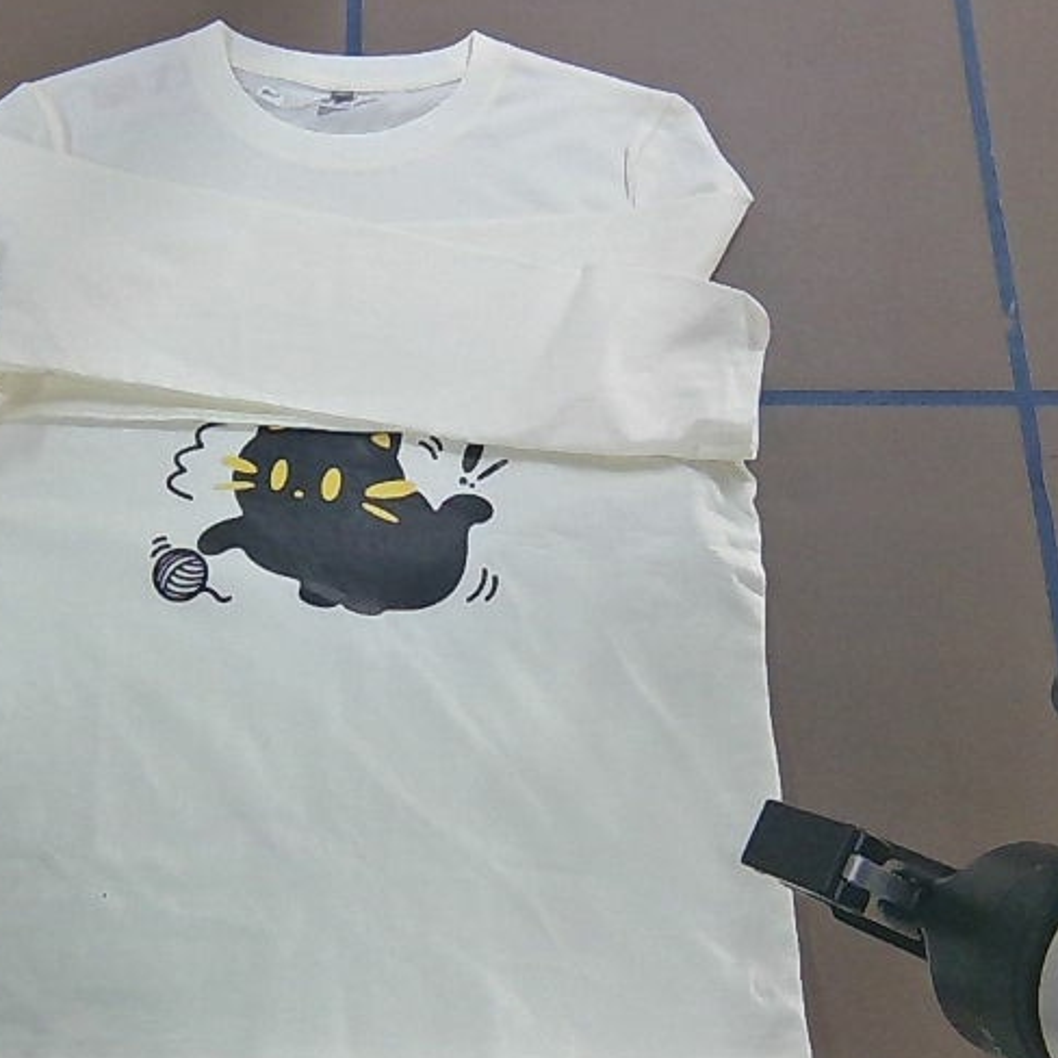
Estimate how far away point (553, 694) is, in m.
0.832
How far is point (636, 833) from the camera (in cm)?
80.7
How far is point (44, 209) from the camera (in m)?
0.917
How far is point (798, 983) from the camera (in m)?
0.777
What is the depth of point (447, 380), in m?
0.896
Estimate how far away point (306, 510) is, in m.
0.869
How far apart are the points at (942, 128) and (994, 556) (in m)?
0.298
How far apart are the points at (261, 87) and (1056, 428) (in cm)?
53.3
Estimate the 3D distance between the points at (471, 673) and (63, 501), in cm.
25.3
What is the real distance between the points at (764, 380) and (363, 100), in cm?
31.3
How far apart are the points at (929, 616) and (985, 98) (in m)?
0.363
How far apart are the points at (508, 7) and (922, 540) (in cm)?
44.3
